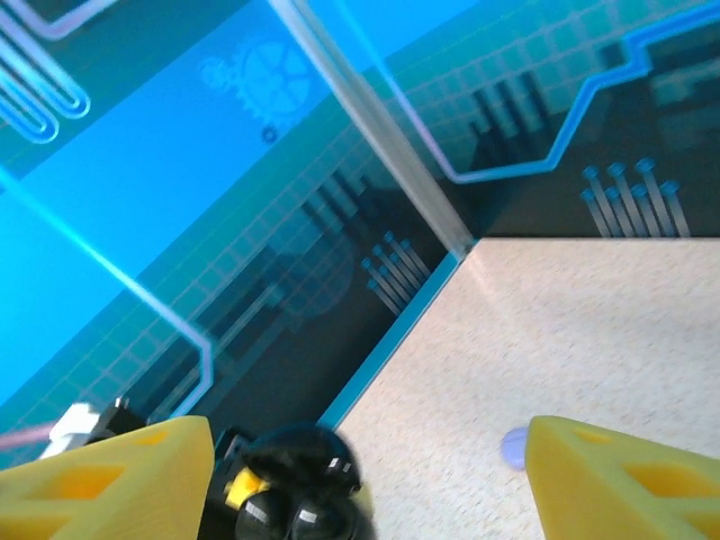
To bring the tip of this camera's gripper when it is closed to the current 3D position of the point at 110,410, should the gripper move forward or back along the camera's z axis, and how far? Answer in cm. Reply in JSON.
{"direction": "forward", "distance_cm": 9.9}

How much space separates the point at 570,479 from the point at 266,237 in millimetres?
721

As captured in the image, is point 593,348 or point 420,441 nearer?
point 593,348

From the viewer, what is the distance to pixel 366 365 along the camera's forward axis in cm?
86.4

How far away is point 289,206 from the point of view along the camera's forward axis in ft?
2.55

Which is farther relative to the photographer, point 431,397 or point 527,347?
point 431,397

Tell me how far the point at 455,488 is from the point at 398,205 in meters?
0.54

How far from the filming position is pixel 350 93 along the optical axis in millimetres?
802

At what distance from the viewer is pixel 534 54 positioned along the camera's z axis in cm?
55.5

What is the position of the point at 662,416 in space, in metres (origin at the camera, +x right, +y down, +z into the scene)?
(0.316, 0.150, 0.459)

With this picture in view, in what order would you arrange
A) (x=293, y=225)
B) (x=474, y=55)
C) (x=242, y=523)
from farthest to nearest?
(x=293, y=225) > (x=474, y=55) > (x=242, y=523)

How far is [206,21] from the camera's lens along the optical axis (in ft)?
2.24

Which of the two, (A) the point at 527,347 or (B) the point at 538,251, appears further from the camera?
(B) the point at 538,251

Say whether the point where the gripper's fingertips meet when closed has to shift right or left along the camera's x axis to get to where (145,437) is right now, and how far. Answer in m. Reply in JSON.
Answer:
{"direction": "left", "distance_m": 0.041}

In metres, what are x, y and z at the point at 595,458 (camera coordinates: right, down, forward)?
(0.037, 0.029, 0.070)

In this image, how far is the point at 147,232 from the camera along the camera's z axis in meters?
0.66

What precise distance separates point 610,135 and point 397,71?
34.9 cm

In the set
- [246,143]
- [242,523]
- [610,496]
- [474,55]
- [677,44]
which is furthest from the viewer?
[246,143]

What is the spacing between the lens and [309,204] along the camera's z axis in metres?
0.80

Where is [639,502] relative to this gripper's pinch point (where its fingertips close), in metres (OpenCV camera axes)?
(0.036, -0.004, -0.035)

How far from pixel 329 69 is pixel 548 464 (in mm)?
810

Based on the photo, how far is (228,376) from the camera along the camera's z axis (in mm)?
743

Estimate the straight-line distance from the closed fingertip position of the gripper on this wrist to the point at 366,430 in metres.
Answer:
0.67

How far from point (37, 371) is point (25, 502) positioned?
2.238 ft

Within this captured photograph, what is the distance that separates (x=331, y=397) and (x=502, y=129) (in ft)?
1.85

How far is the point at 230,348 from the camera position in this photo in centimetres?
74.1

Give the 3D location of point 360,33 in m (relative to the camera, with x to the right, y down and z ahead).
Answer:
(-0.002, -0.398, 0.721)
